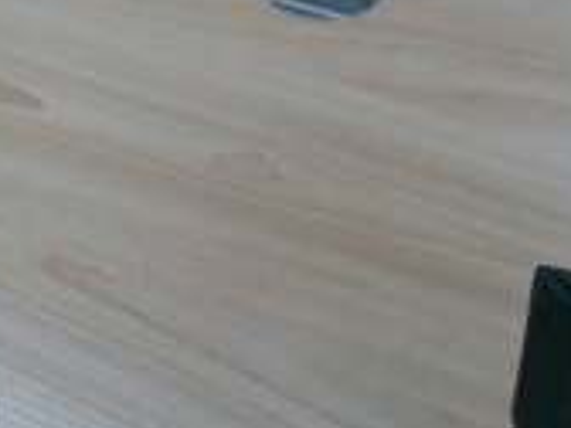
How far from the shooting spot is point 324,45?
0.896 ft

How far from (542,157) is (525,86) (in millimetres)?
32

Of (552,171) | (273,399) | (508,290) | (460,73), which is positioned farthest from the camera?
(460,73)

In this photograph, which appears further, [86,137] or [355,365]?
[86,137]

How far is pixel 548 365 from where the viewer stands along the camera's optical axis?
0.093m

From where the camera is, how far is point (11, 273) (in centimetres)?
20.5

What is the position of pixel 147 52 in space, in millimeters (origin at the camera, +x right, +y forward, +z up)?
(-50, 264, 57)

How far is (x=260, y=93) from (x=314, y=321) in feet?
0.290

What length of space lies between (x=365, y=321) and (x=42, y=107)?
0.128 meters

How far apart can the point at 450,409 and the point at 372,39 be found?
141 millimetres

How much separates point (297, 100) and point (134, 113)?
0.055 m

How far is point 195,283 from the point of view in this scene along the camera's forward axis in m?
0.209

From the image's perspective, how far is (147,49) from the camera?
26.4 cm

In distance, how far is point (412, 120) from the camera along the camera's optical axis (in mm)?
255

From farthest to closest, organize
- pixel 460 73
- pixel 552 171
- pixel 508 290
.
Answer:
pixel 460 73
pixel 552 171
pixel 508 290

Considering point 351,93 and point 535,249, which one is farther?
point 351,93

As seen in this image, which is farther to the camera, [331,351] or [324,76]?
[324,76]

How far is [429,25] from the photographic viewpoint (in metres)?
0.284

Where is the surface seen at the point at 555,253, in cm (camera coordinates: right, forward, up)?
(7.8, 22.8, -1.2)

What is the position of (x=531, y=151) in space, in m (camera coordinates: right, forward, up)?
(0.078, 0.251, 0.020)

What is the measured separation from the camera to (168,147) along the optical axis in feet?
0.781

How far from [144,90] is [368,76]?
7.8 centimetres

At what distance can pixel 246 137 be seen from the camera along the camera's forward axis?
0.799 feet
